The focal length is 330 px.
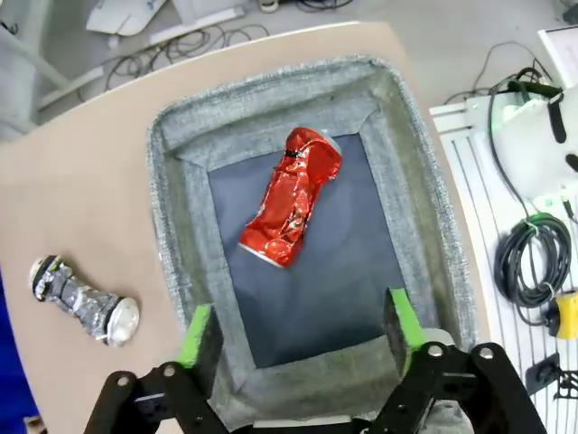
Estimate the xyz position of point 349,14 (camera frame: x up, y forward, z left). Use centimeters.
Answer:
(94.0, 126.3, -27.2)

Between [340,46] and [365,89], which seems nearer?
[365,89]

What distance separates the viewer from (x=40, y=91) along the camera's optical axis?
1.33m

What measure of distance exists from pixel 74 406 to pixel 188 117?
37.9 cm

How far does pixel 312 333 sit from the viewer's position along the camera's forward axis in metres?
0.30

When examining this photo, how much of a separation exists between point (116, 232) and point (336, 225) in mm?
236

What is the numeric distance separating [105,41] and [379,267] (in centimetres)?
175.8

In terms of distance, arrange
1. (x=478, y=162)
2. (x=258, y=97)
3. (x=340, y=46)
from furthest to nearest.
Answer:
(x=478, y=162), (x=340, y=46), (x=258, y=97)

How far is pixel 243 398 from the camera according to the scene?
27.1cm

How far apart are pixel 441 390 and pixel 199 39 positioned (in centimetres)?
155.0

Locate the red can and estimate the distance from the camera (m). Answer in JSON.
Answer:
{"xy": [292, 196], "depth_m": 0.276}

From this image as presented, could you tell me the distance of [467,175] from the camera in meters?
0.45

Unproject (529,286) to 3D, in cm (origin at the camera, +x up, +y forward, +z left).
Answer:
(-10.3, 41.7, -38.4)

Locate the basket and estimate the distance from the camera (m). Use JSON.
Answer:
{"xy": [168, 207], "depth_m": 0.257}

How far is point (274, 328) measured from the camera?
299mm

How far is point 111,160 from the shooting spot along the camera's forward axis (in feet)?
1.11

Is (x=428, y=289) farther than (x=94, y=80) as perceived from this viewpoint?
No

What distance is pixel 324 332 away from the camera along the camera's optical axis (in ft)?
0.97

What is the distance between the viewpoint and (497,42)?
1234 millimetres
